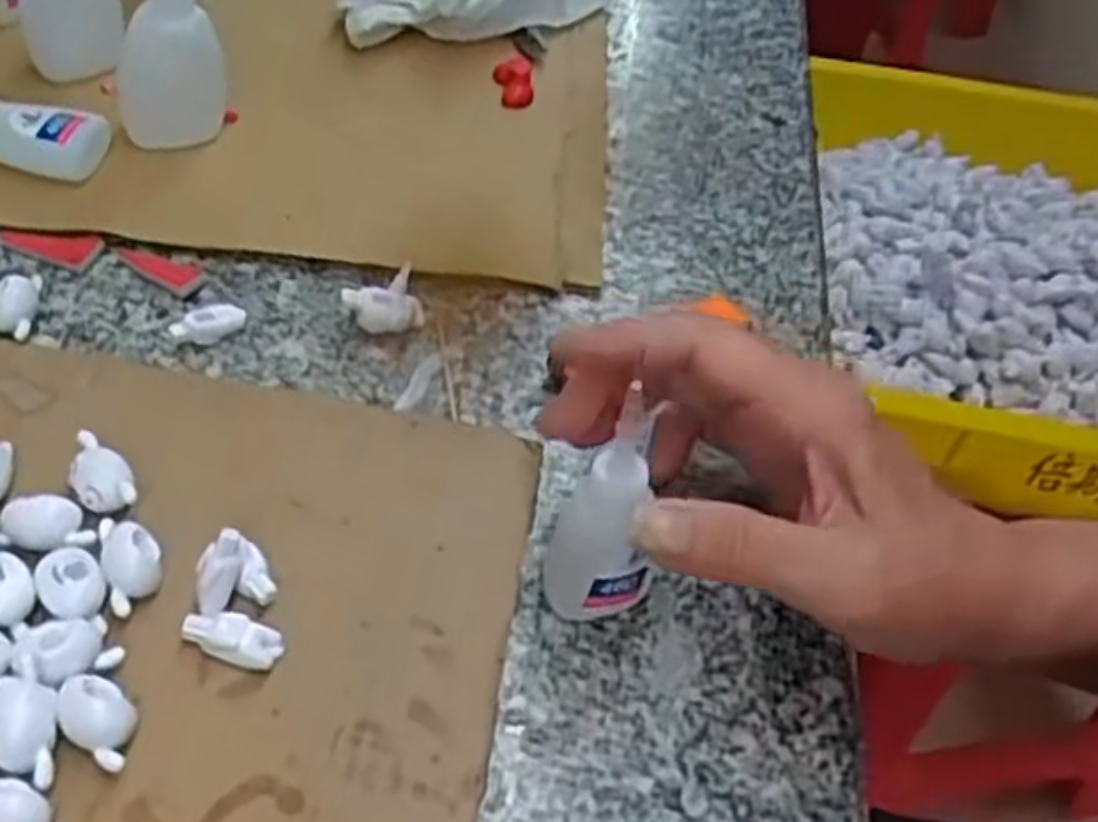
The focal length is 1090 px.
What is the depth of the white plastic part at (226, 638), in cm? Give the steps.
Endpoints: (184, 618), (280, 658)
Physical span: about 3.1 cm
Span in the image = sqrt((280 - 184)^2 + (658 - 618)^2) = 104 px
Distance = focal length * physical span / span in the image = 1090 * 3.1 / 104 = 32.5 cm
